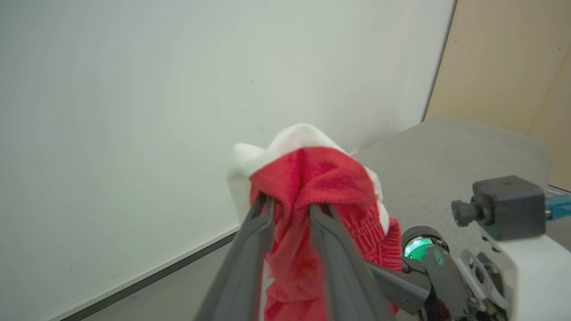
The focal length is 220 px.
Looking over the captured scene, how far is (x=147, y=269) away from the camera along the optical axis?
684 mm

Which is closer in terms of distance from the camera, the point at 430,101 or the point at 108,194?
the point at 108,194

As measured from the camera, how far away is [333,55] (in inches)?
32.13

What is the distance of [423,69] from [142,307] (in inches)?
67.22

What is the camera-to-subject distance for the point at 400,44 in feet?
3.359

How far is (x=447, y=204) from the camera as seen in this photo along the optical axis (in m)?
0.537

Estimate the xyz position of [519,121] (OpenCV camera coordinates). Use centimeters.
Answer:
(115.0, -24.1, 101.5)

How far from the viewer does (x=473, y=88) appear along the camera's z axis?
119.0cm

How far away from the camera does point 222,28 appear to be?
0.564 m

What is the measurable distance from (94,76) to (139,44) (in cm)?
11.9

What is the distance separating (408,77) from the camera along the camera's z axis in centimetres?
117.0

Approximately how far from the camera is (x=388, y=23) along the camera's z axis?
92.3 centimetres

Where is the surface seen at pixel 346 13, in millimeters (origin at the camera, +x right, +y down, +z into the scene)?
(219, -577, 777)

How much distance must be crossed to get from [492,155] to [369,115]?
0.518 meters

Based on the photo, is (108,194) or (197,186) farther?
(197,186)

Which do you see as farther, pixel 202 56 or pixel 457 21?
pixel 457 21

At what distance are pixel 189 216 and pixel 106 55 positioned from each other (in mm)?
481
